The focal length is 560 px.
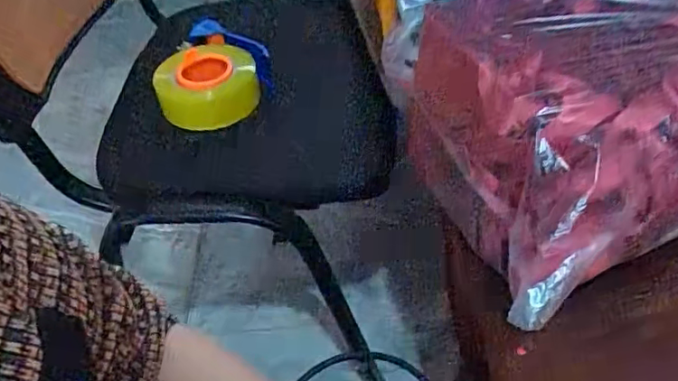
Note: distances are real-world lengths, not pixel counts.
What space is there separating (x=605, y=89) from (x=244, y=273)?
85.8 centimetres

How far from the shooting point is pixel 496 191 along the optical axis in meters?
0.381

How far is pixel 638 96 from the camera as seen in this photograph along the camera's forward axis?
0.340m

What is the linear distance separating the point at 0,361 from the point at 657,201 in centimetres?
35.1

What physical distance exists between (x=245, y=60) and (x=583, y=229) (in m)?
0.544

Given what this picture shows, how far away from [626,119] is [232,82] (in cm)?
48.3

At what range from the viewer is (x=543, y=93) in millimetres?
355

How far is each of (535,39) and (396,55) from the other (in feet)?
0.566

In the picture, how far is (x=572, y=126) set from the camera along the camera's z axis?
33.7 centimetres

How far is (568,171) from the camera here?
1.114 feet

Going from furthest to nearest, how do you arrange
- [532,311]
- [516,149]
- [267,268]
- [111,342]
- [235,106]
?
[267,268]
[235,106]
[516,149]
[532,311]
[111,342]

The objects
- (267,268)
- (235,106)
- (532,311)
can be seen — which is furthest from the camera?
(267,268)

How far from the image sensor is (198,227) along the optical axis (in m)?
1.078

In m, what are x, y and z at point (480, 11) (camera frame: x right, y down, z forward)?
(0.121, -0.154, 0.481)

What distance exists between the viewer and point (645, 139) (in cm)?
33.9

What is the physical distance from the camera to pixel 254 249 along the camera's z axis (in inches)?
42.02

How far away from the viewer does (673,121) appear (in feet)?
1.105

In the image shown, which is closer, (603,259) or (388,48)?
(603,259)

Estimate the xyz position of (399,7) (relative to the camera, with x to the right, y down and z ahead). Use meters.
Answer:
(0.054, -0.163, 0.500)

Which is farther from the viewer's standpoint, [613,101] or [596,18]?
[596,18]

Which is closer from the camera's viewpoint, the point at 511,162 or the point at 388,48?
the point at 511,162

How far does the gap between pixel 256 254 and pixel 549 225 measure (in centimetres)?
79.5

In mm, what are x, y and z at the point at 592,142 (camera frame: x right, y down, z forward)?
(152, -29, 335)
